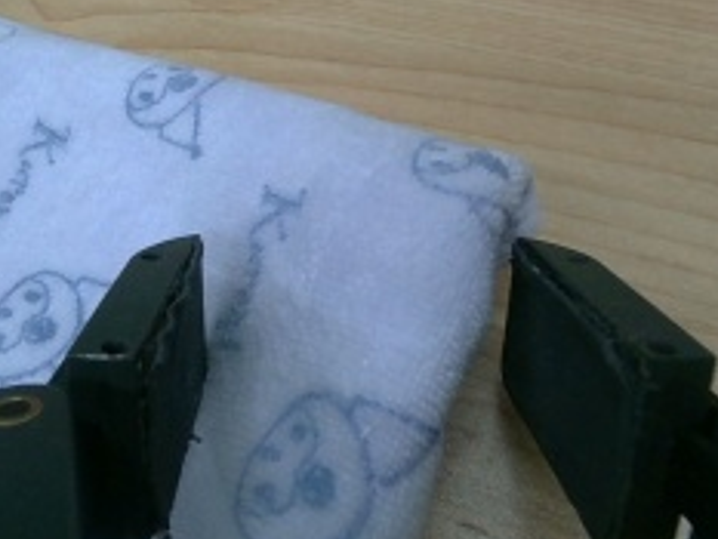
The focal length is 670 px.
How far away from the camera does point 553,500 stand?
0.108m

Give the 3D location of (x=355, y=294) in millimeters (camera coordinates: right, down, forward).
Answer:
(-1, 3, 92)

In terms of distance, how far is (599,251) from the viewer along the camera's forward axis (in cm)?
12.7

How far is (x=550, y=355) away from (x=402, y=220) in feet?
0.088

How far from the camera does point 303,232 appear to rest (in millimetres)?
98

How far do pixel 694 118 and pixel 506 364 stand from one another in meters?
0.070

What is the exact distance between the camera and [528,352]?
0.092 metres

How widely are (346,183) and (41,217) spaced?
0.058 metres

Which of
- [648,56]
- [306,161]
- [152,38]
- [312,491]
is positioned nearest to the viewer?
[312,491]

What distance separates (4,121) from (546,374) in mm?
112

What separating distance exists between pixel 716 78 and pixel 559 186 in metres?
0.041

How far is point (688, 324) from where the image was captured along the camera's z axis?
0.119 metres

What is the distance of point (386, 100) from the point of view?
0.492 ft

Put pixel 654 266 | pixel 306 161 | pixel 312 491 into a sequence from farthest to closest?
pixel 654 266, pixel 306 161, pixel 312 491

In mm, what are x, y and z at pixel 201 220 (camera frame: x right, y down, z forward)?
(-25, -8, 106)

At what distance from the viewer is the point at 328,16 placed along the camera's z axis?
16.5 centimetres

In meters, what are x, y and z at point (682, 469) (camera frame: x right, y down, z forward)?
(0.032, 0.020, 0.071)

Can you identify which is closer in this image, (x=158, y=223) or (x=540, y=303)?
(x=540, y=303)

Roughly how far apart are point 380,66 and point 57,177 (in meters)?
0.076

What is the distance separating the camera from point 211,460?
76 millimetres

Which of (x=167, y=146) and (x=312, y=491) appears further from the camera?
(x=167, y=146)

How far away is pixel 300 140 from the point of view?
106mm

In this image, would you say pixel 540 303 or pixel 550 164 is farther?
pixel 550 164
